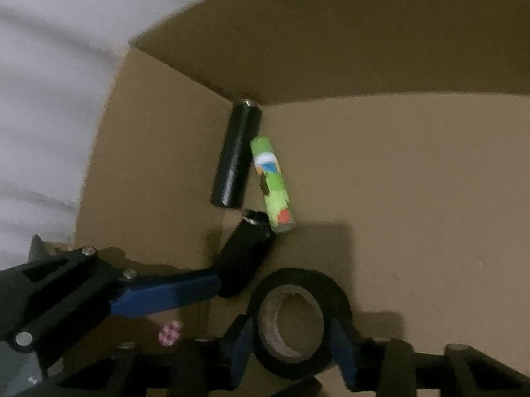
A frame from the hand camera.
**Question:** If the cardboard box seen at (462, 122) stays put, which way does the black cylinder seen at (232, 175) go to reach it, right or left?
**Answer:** Right.

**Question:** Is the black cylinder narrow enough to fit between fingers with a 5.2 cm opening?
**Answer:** Yep.

